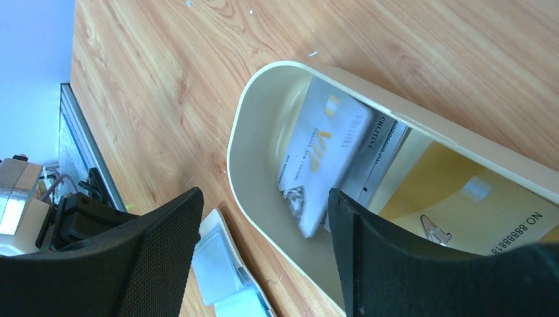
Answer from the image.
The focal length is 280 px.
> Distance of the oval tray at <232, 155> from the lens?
approx. 7.1 inches
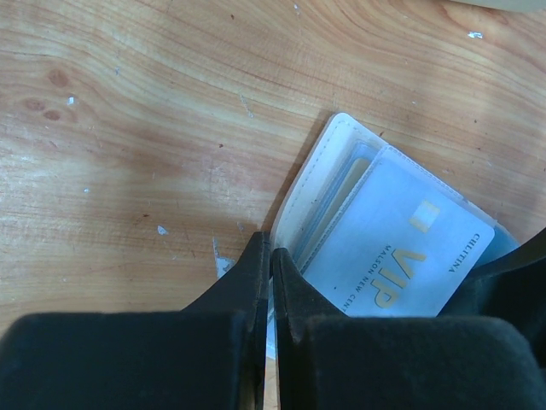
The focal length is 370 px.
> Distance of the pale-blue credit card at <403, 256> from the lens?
approx. 5.9 inches
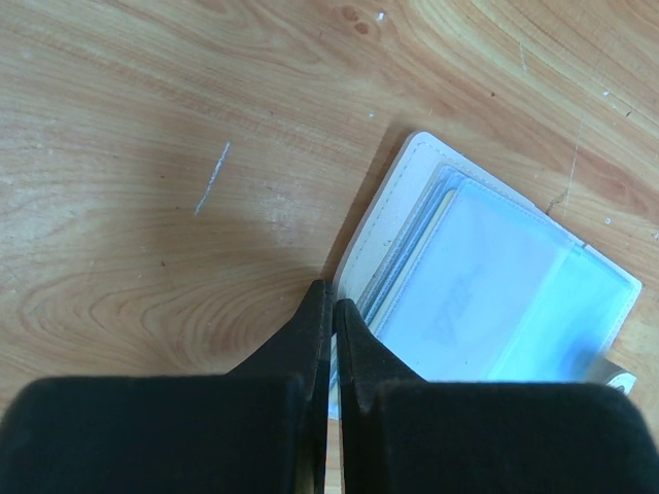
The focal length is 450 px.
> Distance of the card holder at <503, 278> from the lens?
approx. 6.5 inches
